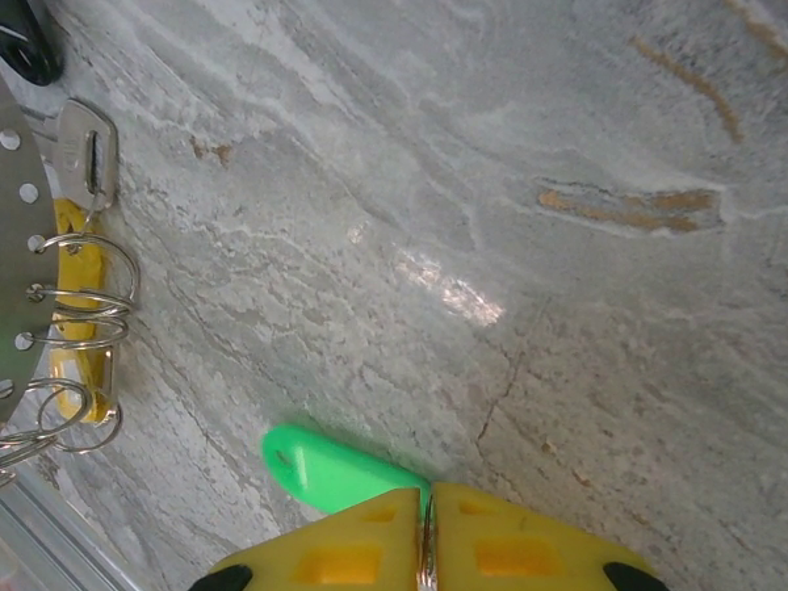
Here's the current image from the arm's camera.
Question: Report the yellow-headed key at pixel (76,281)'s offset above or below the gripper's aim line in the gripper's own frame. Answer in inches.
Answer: Shift 0.9 inches up.

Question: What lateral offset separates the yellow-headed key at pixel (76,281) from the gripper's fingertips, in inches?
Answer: My estimate is 3.6 inches left.

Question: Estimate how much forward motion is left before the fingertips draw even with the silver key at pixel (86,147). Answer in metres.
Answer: 0.061 metres ahead.

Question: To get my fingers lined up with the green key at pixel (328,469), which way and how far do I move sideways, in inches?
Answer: About 0.8 inches left.

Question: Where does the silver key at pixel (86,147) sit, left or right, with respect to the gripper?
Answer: Confirmed: left.

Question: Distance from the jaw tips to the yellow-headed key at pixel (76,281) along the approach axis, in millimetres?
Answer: Around 54 millimetres forward.

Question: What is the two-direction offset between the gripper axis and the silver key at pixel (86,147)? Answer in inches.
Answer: Move the gripper 3.3 inches left and 2.2 inches up.

